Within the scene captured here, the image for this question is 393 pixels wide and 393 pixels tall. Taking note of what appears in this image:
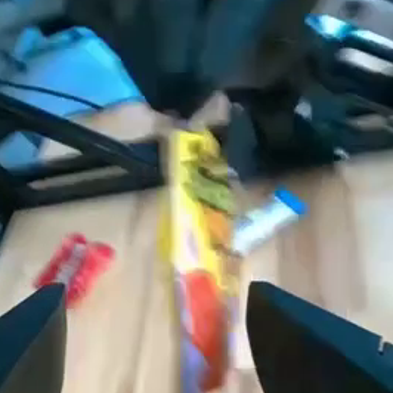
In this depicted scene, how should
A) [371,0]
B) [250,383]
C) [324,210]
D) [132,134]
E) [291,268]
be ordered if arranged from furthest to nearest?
1. [132,134]
2. [324,210]
3. [291,268]
4. [250,383]
5. [371,0]

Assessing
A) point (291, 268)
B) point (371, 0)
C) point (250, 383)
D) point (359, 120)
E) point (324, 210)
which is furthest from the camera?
point (359, 120)

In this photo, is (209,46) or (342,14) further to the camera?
(342,14)

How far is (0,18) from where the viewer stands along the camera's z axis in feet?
9.79

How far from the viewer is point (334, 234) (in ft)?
1.49

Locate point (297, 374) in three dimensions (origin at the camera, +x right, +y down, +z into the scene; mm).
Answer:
(17, 31, 85)

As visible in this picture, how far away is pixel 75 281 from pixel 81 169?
174 millimetres

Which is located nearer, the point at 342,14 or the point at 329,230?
the point at 342,14

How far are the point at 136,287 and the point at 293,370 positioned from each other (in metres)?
0.41

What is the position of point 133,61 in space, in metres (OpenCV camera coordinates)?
(-0.016, -0.033, 0.118)

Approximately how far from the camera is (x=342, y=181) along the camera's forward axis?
1.618ft

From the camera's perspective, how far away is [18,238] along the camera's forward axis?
0.59 metres

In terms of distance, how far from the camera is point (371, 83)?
193mm

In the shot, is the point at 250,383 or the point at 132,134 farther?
the point at 132,134

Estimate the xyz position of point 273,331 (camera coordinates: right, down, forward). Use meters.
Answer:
(0.014, 0.026, 0.094)

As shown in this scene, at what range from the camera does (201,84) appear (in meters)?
0.10

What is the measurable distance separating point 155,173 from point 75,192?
0.12 metres

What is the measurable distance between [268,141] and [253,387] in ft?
0.79

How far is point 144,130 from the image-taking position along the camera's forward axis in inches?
25.66

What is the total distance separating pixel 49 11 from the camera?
0.93 meters

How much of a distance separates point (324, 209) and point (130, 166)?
0.21 meters

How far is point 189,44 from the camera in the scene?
4.00 inches

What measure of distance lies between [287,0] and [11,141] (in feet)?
1.83
